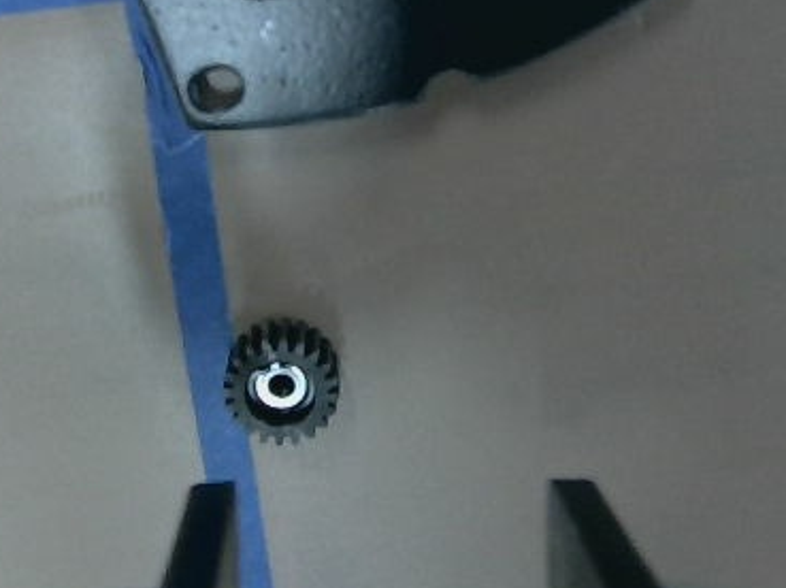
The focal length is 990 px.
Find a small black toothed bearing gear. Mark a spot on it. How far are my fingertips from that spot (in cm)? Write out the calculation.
Where the fingertips would meet: at (391, 535), depth ≈ 16.0 cm
Small black toothed bearing gear: at (282, 380), depth ≈ 18.7 cm
Ahead = object depth - fingertip depth = 18.7 - 16.0 = 2.7 cm
Right of the fingertips ≈ -1.9 cm
Down from the fingertips ≈ -2.0 cm
Total distance = √(ahead² + right² + down²) = √(2.7² + (-1.9)² + (-2.0)²) = 3.9 cm
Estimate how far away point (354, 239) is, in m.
0.186
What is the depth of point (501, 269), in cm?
18.8
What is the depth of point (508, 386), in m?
0.194
